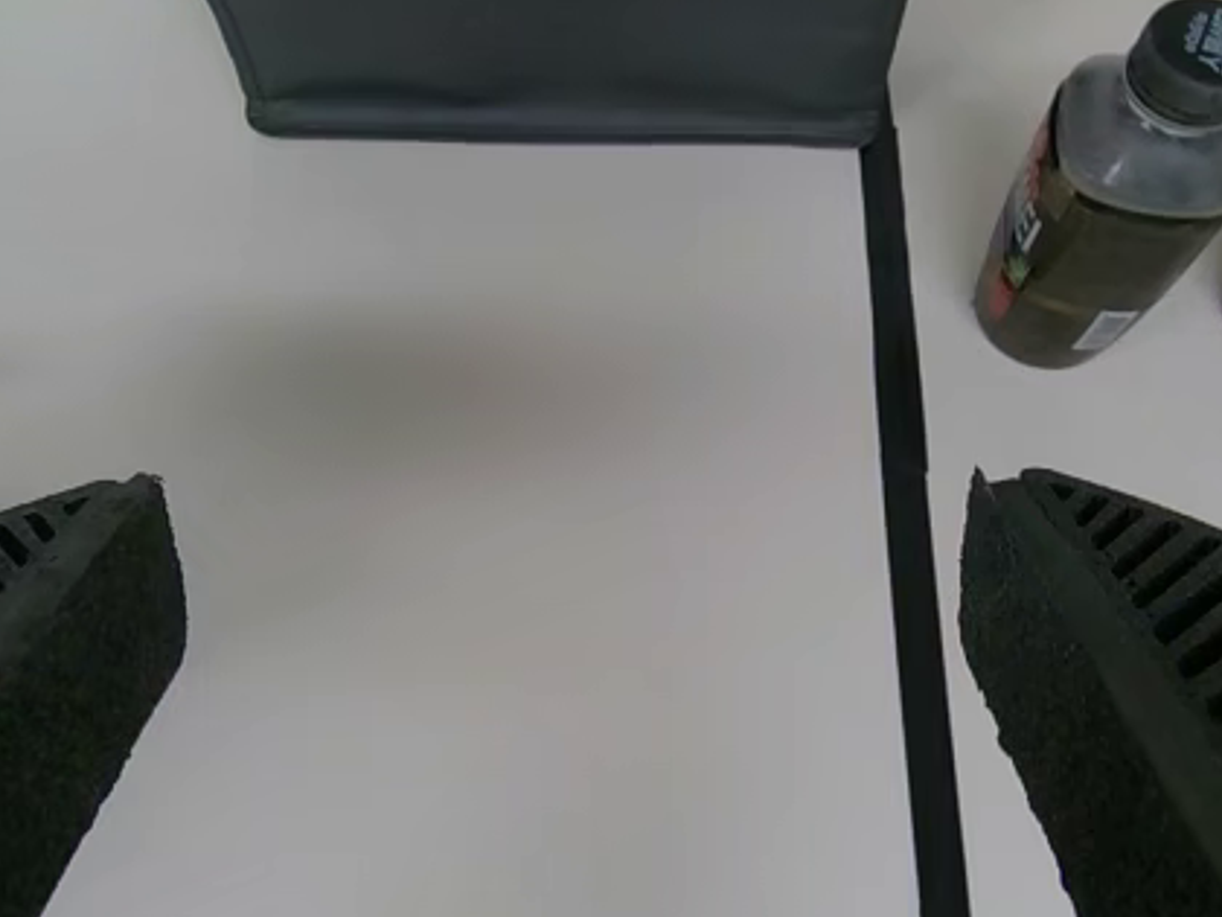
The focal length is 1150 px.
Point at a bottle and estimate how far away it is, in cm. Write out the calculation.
Location: (1133, 173)
Endpoints: (1034, 139), (1219, 226)
Size in pixels = √((1219 − 1034)² + (226 − 139)²) = 204 px
Physical size ≈ 7.0 cm
Depth = focal length × physical size ÷ size in pixels = 1150 × 7.0 ÷ 204 = 39.5 cm
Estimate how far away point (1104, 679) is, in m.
0.082
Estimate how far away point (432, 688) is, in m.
0.432
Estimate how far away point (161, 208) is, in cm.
52.3
